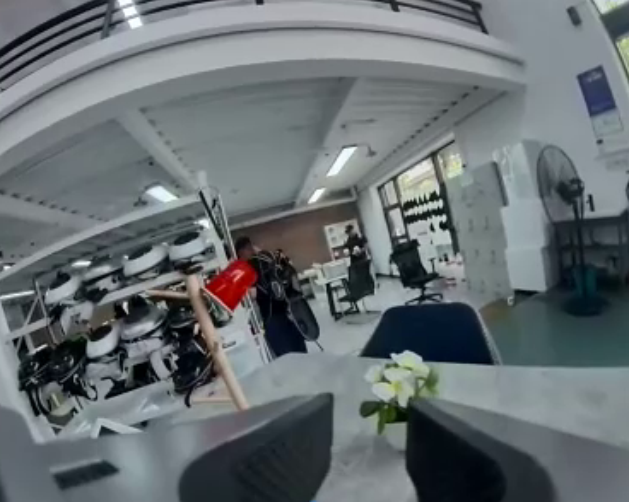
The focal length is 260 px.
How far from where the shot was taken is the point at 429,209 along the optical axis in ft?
14.730

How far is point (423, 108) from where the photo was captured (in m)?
3.151

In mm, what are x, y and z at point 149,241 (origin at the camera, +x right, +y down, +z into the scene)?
(-1413, -93, 2121)

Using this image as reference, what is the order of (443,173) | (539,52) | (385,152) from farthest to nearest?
(385,152), (443,173), (539,52)

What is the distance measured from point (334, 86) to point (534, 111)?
2.238 m

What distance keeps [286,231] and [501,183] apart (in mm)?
3913

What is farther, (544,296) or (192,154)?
(192,154)

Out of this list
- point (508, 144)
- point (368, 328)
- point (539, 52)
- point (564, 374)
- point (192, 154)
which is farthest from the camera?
point (368, 328)

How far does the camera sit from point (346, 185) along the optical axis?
5134mm

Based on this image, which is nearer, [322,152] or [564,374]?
[564,374]

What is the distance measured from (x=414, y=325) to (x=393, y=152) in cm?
476.1

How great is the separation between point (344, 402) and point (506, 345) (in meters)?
1.803

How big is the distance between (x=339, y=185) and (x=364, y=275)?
203.4 cm

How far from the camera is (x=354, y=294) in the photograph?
3942 mm

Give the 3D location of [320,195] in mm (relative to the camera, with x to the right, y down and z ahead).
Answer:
(105, -1143, 5296)

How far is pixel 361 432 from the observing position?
1.251ft

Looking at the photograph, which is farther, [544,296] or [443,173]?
[443,173]

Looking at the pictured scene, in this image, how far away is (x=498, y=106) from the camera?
2469 millimetres

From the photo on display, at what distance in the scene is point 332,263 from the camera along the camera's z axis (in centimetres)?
451.8

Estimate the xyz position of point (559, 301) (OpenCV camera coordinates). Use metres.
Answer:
(2.295, 0.459, 1.704)

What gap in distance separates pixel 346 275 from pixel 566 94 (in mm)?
3962

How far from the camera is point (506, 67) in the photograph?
76.99 inches

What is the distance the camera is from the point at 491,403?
12.38 inches
